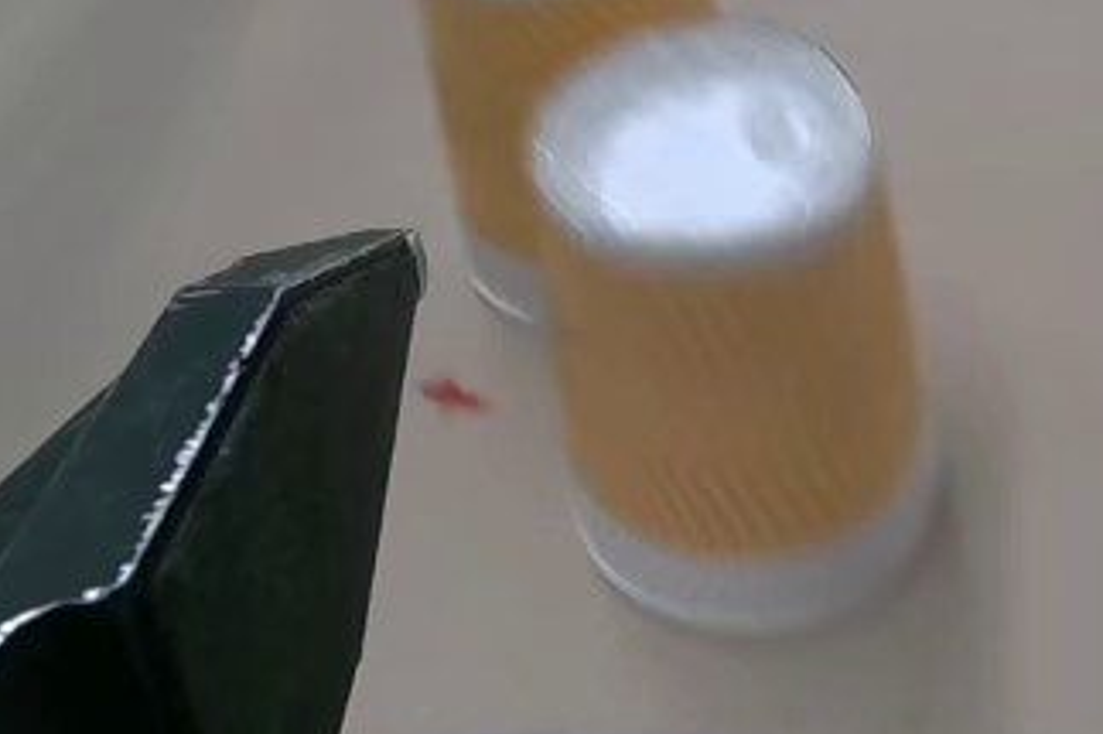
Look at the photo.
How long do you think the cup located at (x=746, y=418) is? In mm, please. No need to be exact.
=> roughly 104 millimeters
